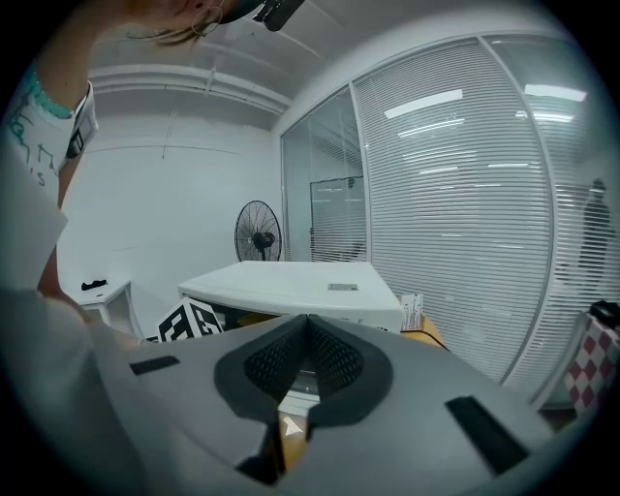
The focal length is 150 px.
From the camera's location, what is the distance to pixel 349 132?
3.151ft

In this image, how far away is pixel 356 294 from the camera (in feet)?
0.687

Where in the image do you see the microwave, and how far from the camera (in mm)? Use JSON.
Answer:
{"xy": [291, 290], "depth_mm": 240}

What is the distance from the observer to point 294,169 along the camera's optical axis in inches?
60.17

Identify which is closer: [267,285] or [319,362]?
[319,362]

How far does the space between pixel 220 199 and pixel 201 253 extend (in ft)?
2.105

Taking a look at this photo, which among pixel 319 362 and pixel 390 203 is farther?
pixel 390 203

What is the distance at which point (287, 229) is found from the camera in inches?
68.36

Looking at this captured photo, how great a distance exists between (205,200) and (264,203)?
68.2cm

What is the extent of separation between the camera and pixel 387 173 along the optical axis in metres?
0.794

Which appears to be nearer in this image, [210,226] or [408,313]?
[408,313]

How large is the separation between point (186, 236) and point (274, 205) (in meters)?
1.102

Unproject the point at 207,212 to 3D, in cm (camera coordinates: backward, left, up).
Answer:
(-140.2, 113.6, 34.2)

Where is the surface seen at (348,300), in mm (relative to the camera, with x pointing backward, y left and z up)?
(-196, -53, -81)

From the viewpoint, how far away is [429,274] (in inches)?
26.36

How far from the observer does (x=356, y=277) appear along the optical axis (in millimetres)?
286

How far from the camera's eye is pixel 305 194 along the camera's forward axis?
1.424 metres

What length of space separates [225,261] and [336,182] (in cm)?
145.3
